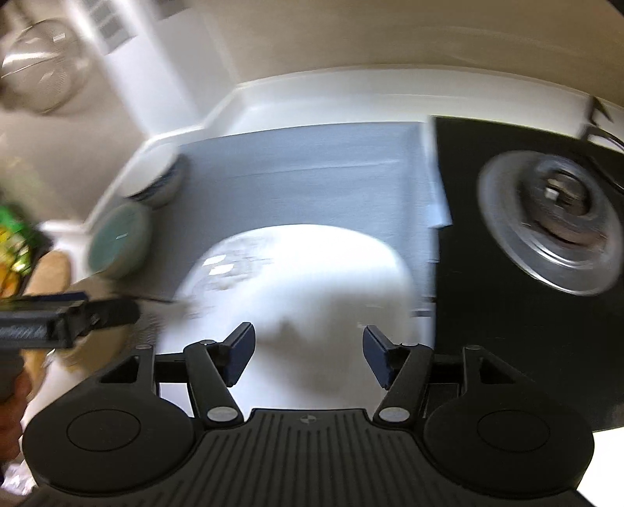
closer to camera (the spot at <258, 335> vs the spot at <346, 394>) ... the spot at <346, 394>
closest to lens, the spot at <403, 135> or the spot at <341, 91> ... the spot at <403, 135>
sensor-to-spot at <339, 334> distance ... 23 cm
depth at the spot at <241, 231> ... 34 cm
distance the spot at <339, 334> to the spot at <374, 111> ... 35 cm
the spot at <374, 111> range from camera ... 41 cm
